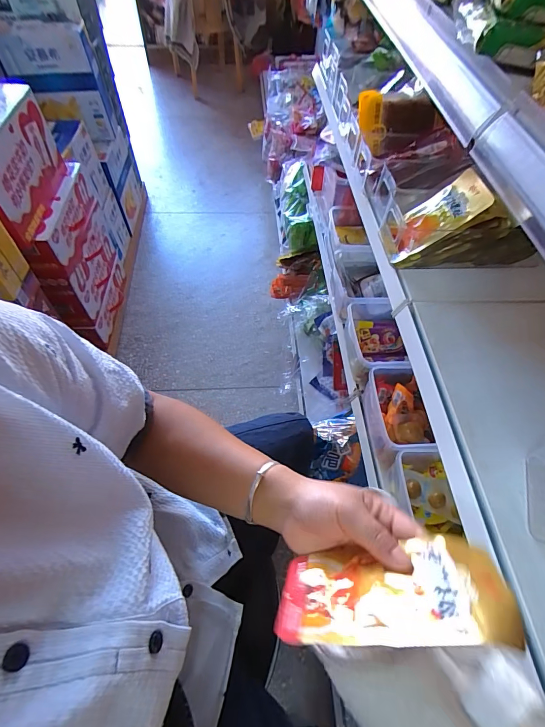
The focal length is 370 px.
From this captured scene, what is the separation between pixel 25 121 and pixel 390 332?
986 millimetres

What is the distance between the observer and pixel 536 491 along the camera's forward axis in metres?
0.383

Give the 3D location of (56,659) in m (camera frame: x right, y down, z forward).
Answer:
(-0.111, 0.152, 0.188)

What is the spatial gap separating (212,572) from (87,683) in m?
0.233

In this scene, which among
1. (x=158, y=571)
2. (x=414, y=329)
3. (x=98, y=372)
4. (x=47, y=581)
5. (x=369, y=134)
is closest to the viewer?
(x=47, y=581)

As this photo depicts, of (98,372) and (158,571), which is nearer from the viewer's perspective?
(158,571)

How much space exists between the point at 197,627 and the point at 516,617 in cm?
27.4

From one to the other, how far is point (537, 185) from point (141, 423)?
38.8cm

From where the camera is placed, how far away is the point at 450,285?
544 mm

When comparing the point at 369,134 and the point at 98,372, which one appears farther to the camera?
the point at 369,134

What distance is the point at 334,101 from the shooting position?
89.6cm

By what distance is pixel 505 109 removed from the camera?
331mm

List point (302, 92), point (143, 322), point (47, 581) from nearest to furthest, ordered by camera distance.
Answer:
point (47, 581), point (143, 322), point (302, 92)

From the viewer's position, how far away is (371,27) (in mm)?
971

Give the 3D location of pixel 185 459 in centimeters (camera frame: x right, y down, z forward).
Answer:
(-8.6, 9.5, 36.0)

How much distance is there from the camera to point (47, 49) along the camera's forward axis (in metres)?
1.188

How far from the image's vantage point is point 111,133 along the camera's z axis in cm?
143.0

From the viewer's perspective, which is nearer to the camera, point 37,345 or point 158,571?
point 37,345

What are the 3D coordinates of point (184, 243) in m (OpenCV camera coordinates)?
(-0.416, -0.568, 1.729)

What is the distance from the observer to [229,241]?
173.4 centimetres

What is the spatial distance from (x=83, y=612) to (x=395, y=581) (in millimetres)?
201

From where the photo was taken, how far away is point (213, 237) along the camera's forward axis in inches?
68.56

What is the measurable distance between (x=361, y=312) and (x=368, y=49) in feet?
2.210
